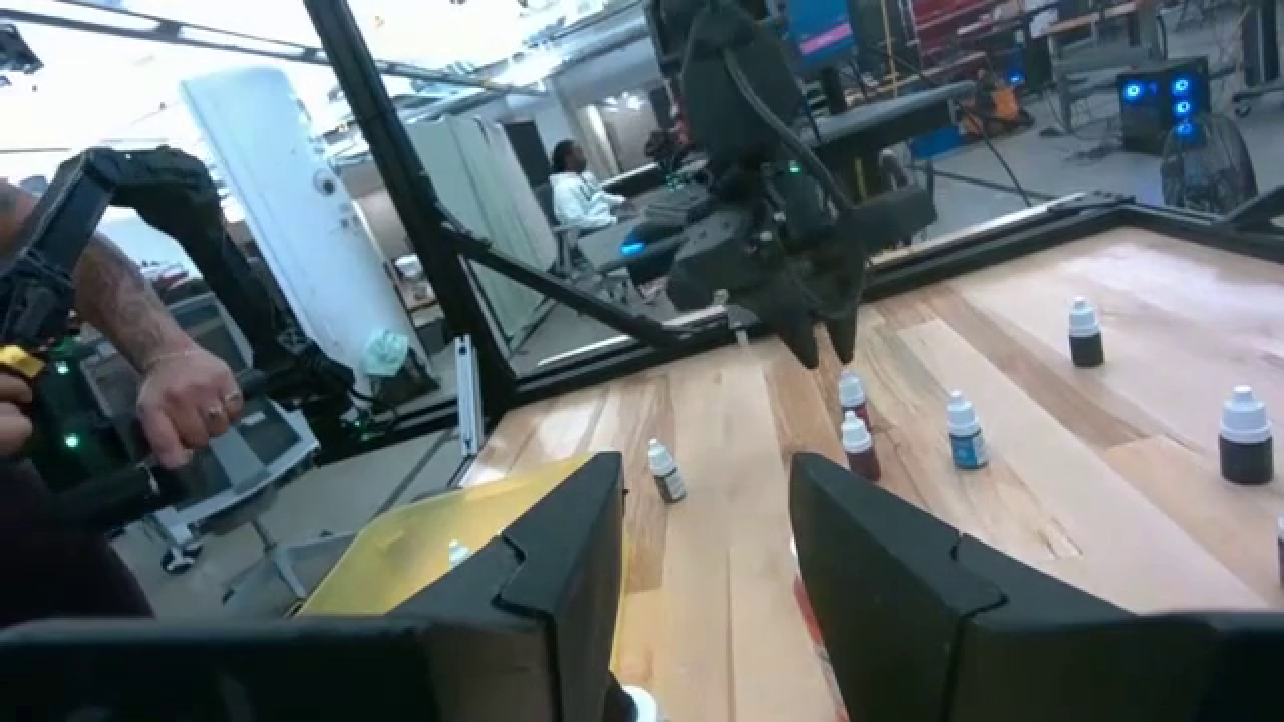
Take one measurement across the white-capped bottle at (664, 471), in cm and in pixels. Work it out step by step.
Real span: about 4.9 cm
Opposite edges: (652, 439), (677, 501)
Span in the image = sqrt((677 - 652)^2 + (501 - 439)^2) = 67 px
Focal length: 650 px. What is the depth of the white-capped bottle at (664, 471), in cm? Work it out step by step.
Depth = focal length * real span / span in the image = 650 * 4.9 / 67 = 47.5 cm
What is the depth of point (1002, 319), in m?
0.590
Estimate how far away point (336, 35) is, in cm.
71.9
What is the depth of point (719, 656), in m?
0.327
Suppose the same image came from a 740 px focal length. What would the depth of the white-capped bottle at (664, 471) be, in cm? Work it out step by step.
Depth = focal length * real span / span in the image = 740 * 4.9 / 67 = 54.1 cm
